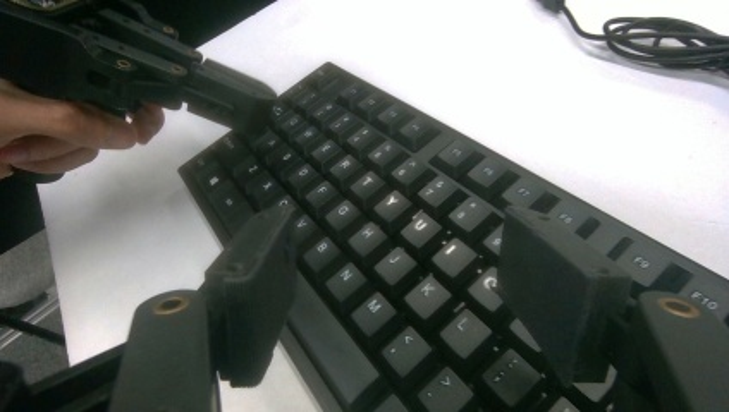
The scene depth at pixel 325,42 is 12.7 inches.
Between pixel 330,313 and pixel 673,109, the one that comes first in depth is pixel 330,313.
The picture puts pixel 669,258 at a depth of 5.0 inches.
